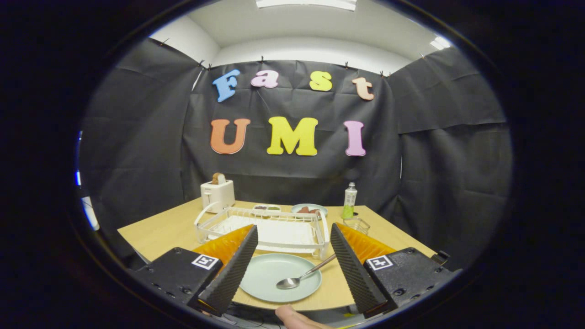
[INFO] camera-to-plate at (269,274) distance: 26.6 centimetres.
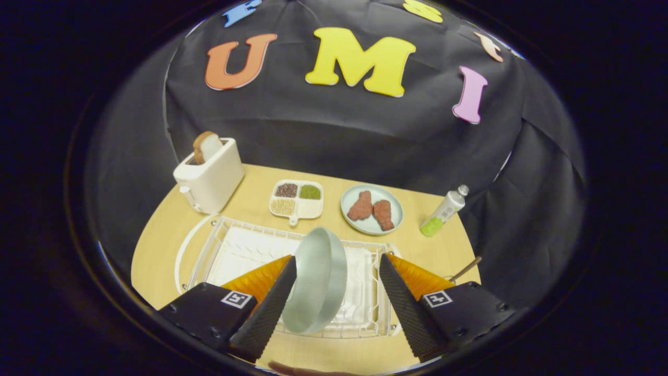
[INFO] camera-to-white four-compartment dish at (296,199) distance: 48.9 centimetres.
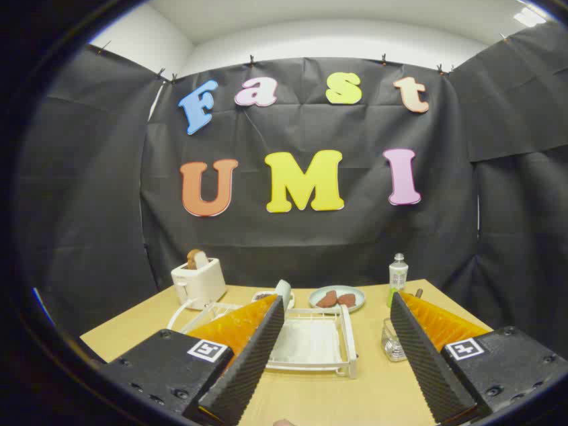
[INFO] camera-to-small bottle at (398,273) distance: 55.5 centimetres.
